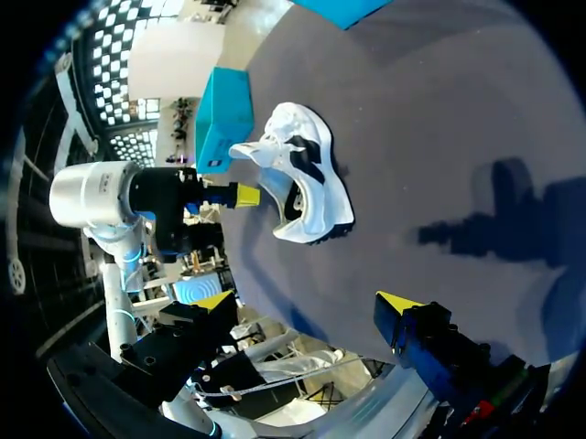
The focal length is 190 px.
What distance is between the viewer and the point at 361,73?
237mm

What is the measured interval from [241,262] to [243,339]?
10.822ft

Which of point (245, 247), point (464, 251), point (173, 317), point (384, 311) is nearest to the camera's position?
point (173, 317)

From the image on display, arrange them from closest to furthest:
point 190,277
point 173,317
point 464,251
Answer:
point 173,317
point 464,251
point 190,277

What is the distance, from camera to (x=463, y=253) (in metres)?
0.179

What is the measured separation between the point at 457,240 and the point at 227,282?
3.977m

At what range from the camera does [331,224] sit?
29.7 cm

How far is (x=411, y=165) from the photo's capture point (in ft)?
0.720

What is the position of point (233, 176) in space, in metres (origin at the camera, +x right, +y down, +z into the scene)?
(-0.297, -0.200, 0.732)

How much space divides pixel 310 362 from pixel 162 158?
7.487m

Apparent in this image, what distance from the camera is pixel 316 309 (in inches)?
17.08

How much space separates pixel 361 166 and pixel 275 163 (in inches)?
5.21

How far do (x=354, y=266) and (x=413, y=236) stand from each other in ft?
0.404

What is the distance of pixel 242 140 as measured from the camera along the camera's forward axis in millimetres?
593

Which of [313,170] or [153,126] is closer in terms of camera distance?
[313,170]

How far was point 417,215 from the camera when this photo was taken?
22.5 centimetres

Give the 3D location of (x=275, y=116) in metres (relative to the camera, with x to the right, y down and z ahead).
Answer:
(-0.056, -0.198, 0.309)

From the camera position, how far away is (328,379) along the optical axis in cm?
181.4

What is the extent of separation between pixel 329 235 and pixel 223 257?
4204mm

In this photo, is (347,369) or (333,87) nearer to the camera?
(333,87)

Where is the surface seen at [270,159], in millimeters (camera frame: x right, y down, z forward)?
(-51, -95, 267)

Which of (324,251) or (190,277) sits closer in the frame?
(324,251)

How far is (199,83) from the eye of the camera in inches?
156.71
